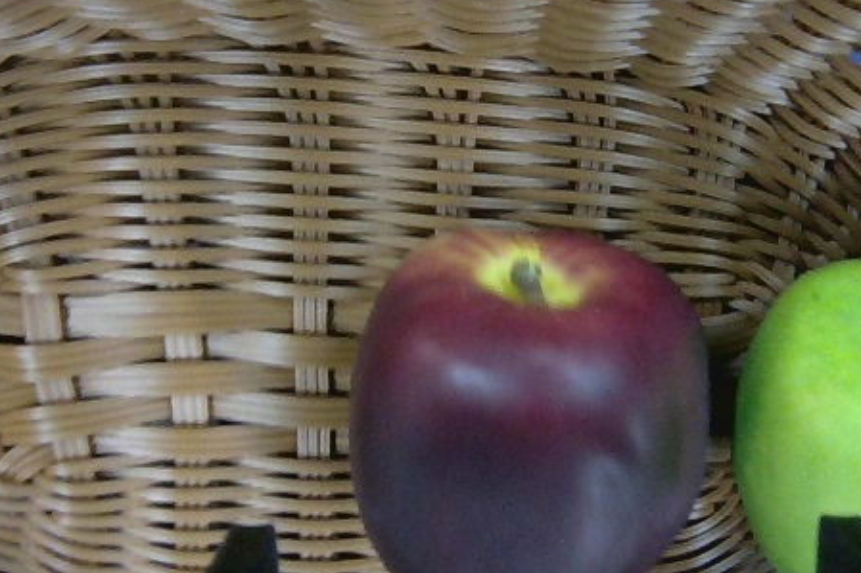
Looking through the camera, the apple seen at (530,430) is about six inches away.
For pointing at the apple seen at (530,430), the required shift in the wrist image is up.
